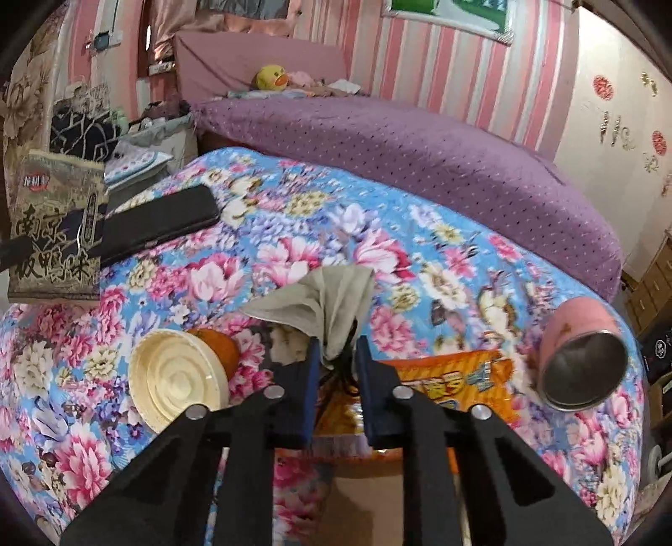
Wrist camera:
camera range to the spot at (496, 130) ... 1.874 meters.
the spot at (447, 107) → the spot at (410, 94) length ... 0.403 meters.
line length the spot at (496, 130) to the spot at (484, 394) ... 2.735 meters.
